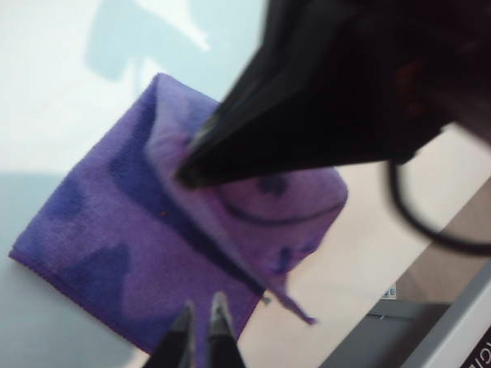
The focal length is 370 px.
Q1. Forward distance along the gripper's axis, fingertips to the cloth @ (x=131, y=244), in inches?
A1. 4.7in.

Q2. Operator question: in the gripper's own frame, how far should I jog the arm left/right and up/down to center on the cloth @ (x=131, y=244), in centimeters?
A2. 6.1cm to the left and 7.6cm down.

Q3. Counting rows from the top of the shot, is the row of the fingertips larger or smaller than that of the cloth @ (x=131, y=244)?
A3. Larger.

